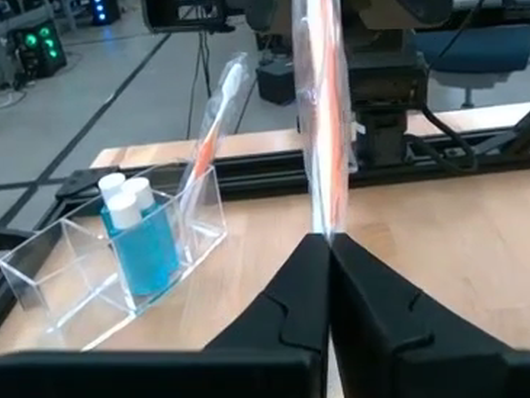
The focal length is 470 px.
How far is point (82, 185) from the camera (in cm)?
54.7
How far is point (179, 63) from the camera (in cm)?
411.6
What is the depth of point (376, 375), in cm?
6.7
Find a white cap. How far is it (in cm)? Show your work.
Position in the image: (121, 204)
Edges: (118, 193), (129, 227)
Size in pixels = √((129 − 118)² + (227 − 193)²) = 36 px
Real size ≈ 2.8 cm
Distance from the camera = focal length × real size ÷ size in pixels = 470 × 2.8 ÷ 36 = 36.6 cm
